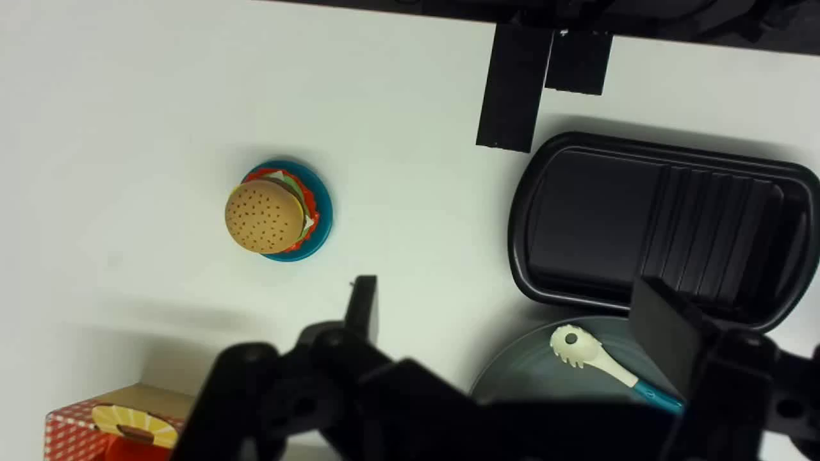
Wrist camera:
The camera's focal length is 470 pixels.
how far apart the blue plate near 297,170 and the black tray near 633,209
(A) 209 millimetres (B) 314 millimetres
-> (B)
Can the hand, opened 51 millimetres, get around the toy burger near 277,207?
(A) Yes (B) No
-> (B)
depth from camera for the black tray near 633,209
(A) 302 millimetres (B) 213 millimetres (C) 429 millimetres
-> (C)
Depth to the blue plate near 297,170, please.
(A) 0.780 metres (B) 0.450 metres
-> (B)
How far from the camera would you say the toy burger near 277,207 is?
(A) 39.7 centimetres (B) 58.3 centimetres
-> (A)
